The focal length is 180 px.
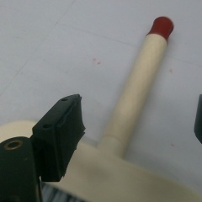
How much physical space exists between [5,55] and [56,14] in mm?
77

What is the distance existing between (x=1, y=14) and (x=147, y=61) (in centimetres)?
18.1

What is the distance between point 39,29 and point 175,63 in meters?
0.155

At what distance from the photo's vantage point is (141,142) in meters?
0.149

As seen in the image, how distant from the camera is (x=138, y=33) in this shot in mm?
207

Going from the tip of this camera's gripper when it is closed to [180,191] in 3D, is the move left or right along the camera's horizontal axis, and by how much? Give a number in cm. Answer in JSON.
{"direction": "right", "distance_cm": 2.7}

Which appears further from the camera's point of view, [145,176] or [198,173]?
[198,173]

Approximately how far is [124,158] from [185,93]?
86mm

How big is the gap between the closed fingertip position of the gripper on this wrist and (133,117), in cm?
4.4

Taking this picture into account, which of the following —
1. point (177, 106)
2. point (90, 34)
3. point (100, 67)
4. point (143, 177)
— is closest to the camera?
point (143, 177)

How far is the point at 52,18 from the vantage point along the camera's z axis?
223 millimetres

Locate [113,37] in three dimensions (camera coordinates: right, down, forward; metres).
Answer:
(0.014, -0.071, 0.205)

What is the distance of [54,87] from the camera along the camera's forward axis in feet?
0.585

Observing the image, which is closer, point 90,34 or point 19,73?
point 19,73

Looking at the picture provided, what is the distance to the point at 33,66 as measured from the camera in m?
0.191

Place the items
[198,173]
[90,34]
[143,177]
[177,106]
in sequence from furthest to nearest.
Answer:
[90,34] > [177,106] > [198,173] > [143,177]

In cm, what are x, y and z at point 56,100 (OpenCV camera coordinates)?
(-3.9, 0.0, 17.2)

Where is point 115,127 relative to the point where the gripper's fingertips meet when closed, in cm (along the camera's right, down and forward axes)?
(-1.2, 1.5, 3.8)

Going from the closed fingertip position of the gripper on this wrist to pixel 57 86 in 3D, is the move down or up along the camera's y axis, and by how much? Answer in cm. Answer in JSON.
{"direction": "up", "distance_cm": 2.0}

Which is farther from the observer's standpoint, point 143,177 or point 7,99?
point 7,99

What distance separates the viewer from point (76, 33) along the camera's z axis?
0.689 ft

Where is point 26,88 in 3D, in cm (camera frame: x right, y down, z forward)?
(-6.8, -1.1, 17.9)

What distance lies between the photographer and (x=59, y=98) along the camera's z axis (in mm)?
173

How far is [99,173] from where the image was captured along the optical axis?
11.8cm

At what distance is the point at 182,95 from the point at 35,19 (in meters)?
0.186

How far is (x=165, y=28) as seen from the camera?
0.188 meters

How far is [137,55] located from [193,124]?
89 millimetres
